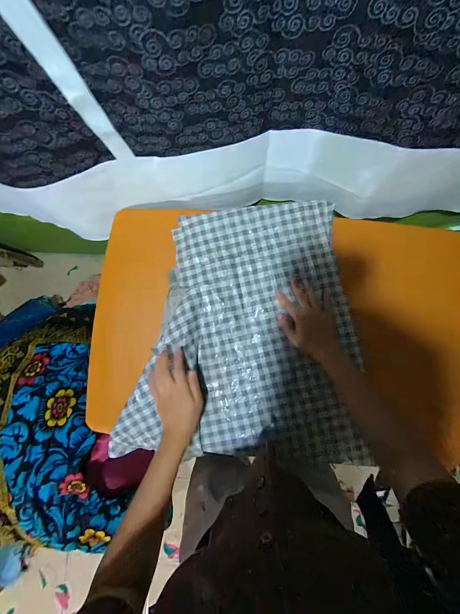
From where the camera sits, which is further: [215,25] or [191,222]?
[191,222]

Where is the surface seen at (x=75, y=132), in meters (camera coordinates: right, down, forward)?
(-0.205, -0.232, 0.334)

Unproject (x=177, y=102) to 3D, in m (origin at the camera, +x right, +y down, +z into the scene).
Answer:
(-0.063, -0.246, 0.303)

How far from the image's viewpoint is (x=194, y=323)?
503mm

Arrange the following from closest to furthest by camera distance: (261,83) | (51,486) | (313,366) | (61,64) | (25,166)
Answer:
(61,64) → (261,83) → (25,166) → (313,366) → (51,486)

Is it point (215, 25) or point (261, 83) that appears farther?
point (261, 83)

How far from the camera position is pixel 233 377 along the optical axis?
49.8 cm

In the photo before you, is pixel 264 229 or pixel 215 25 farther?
pixel 264 229

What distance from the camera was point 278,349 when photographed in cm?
50.3

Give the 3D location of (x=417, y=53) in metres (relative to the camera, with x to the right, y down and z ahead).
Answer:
(0.193, -0.260, 0.259)

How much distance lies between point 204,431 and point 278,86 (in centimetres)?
55.8

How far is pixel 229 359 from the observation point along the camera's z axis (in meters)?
0.502

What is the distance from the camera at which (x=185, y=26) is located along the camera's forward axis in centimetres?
22.8

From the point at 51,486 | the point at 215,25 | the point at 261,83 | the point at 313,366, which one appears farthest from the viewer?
the point at 51,486

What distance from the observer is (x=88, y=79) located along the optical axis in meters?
0.273

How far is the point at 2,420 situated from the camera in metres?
0.604

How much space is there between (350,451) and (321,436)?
6.2 cm

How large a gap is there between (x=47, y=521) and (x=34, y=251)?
1.187 m

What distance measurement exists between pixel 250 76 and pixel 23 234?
53.13 inches

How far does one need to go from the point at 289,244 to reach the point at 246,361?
0.254 m

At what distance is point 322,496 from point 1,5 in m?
0.740

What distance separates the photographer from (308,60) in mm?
283

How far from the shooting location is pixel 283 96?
32.9 cm
